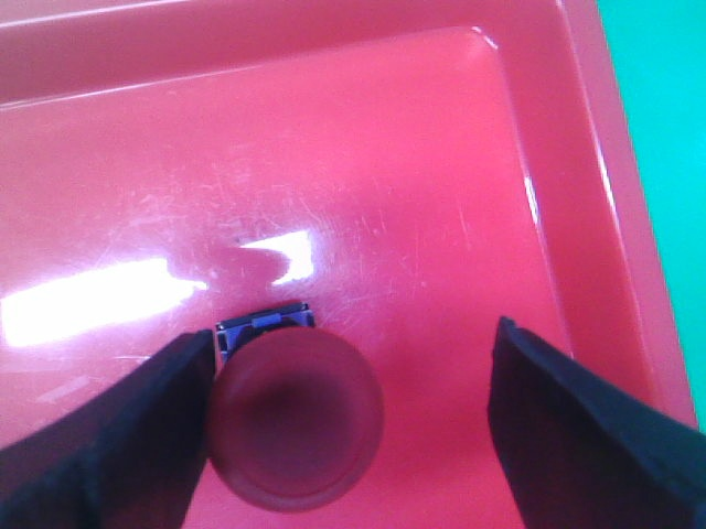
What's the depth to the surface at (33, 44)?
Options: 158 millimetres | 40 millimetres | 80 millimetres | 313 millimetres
158 millimetres

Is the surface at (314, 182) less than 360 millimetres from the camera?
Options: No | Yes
Yes

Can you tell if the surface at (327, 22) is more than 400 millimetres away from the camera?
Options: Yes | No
No

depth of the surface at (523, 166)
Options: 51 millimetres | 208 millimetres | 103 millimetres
208 millimetres

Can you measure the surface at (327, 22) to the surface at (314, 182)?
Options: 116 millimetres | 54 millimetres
54 millimetres

